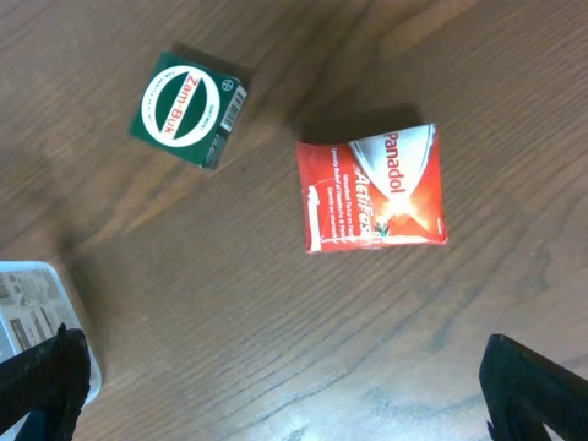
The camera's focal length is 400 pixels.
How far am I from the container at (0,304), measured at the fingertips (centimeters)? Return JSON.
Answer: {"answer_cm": 22.9}
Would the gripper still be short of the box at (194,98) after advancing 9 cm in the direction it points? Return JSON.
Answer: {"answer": true}
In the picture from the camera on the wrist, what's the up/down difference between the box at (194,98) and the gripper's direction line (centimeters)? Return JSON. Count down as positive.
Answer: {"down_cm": -3.4}
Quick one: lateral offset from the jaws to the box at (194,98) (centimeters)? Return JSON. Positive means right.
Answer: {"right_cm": -6.1}
